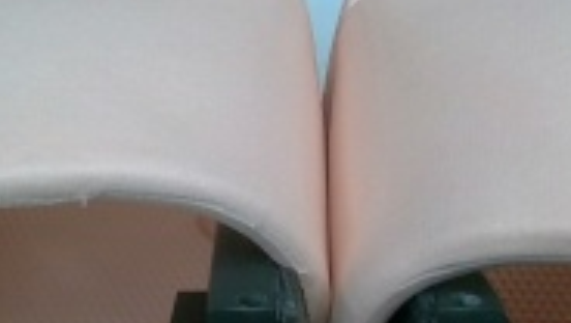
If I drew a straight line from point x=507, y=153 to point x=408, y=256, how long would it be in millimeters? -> 18
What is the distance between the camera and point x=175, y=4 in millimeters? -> 106
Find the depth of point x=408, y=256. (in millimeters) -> 79
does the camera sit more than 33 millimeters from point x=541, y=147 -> yes
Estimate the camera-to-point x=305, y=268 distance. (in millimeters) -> 85
